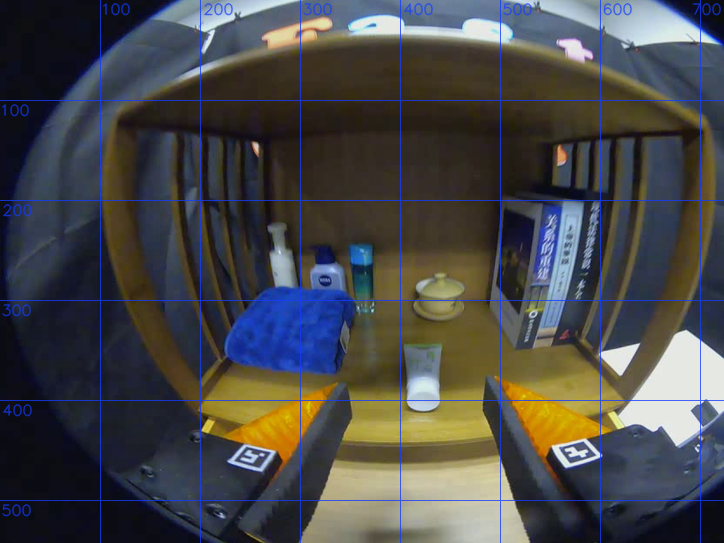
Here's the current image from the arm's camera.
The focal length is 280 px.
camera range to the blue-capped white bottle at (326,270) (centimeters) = 53.9
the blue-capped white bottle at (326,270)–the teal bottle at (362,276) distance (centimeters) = 6.9
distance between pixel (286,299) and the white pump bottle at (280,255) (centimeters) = 11.0
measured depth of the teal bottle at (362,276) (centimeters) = 53.9
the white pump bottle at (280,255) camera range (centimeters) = 54.5
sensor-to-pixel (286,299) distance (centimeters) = 49.2
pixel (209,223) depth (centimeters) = 36.2
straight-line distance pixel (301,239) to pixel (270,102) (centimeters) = 35.7
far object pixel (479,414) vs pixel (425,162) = pixel (425,162)
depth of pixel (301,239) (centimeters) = 57.9
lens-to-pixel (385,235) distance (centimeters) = 55.1
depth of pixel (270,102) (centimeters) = 25.0
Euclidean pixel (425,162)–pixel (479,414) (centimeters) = 47.8
